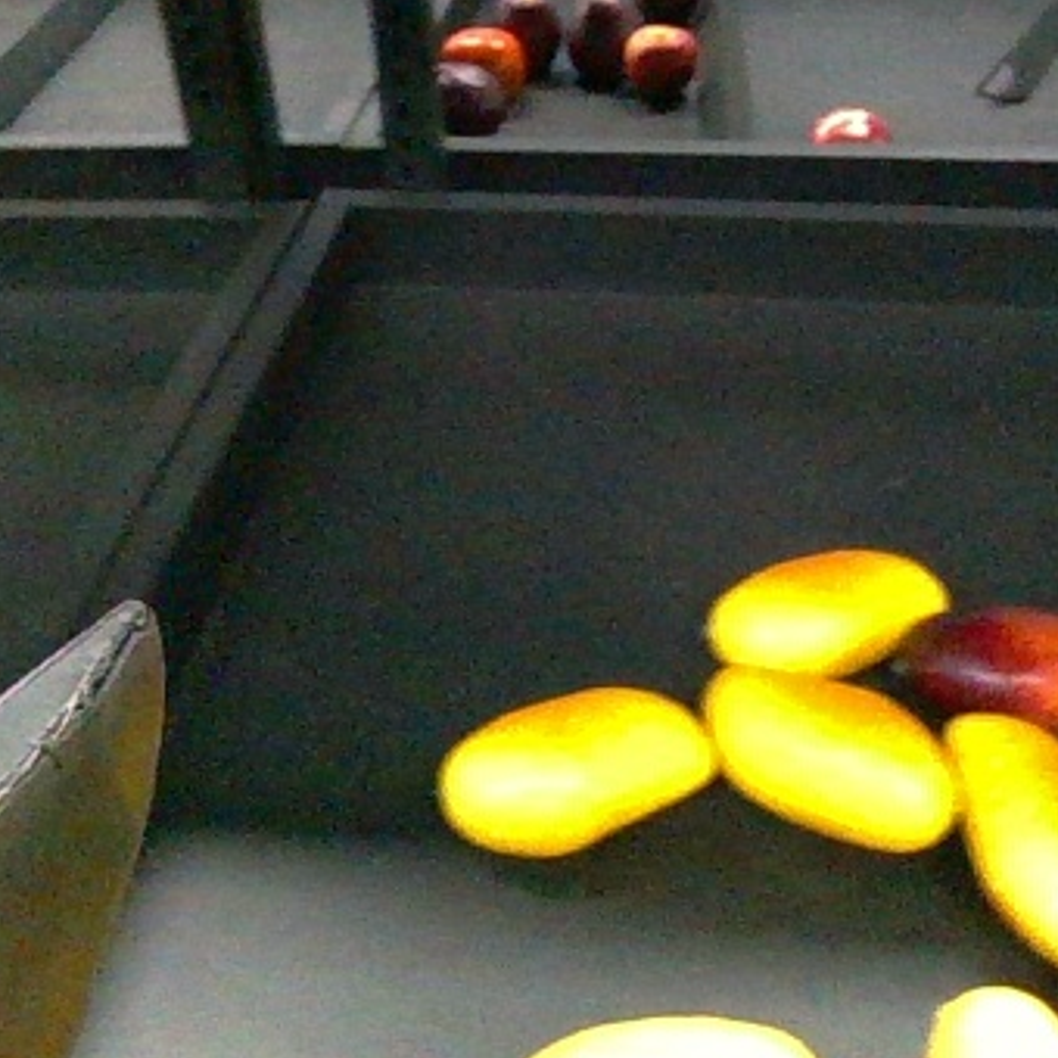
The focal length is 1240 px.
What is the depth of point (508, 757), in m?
0.536
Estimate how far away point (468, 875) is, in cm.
53.7
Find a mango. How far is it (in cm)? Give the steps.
Pixel: (577, 767)
Edge pixels: (443, 815), (700, 729)
Span in pixels = √((700 - 443)² + (815 - 729)²) = 271 px
Physical span ≈ 12.1 cm
Distance from the camera = focal length · physical span / span in pixels = 1240 · 12.1 / 271 = 55.4 cm
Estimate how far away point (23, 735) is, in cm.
8.0
